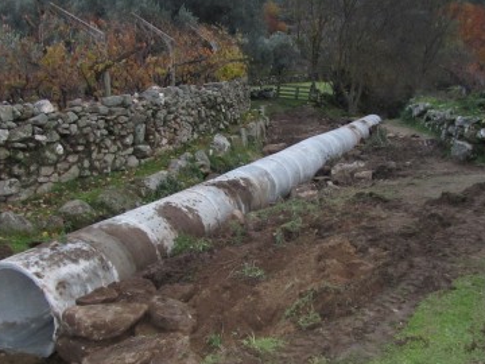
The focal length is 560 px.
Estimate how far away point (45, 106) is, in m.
8.742
